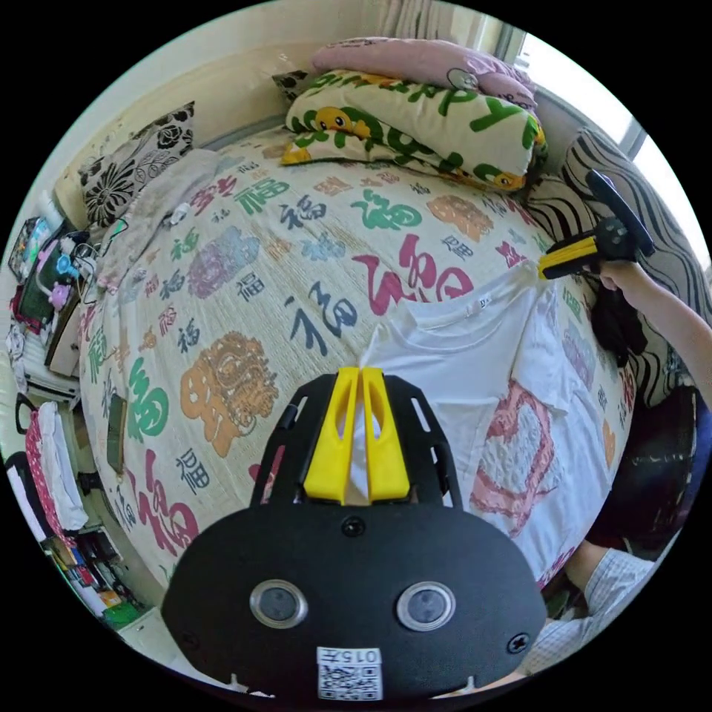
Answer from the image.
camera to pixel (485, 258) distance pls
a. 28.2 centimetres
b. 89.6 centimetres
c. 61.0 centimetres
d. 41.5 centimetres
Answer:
d
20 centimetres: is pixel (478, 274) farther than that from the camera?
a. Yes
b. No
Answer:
a
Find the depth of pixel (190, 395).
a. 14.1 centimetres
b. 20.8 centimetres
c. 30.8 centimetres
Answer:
c
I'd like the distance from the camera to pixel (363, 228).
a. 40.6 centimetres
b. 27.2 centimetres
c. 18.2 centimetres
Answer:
a
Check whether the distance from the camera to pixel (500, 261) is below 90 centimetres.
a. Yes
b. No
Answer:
a
